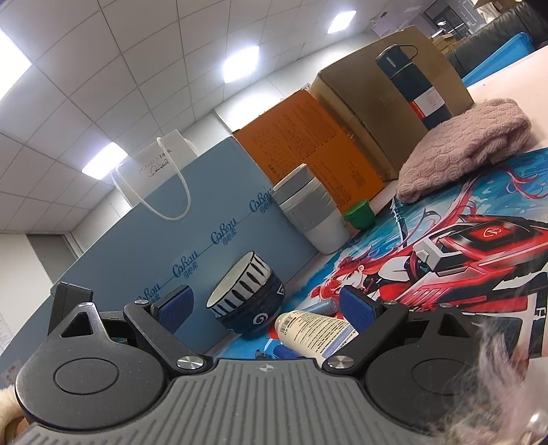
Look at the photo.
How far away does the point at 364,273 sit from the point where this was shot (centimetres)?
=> 27.8 centimetres.
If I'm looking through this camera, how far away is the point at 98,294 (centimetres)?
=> 37.0 centimetres.
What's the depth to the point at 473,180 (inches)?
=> 9.1 inches.
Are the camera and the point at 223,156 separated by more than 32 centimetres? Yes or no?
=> Yes.
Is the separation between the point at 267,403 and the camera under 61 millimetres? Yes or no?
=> Yes.
